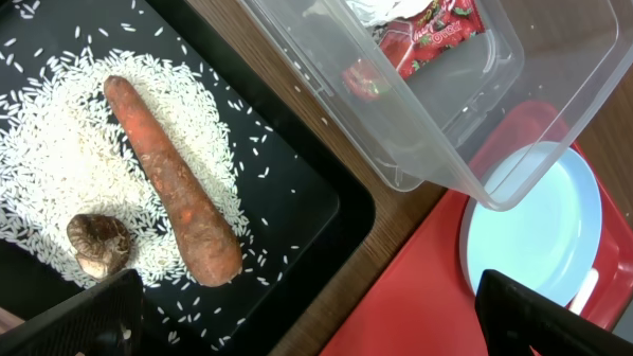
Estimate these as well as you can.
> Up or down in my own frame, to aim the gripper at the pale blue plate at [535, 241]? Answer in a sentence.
Go down.
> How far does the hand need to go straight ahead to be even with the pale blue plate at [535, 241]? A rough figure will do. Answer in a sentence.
I'd say 9 inches.
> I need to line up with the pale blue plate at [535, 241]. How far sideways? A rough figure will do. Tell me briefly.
Roughly 9 inches to the right.
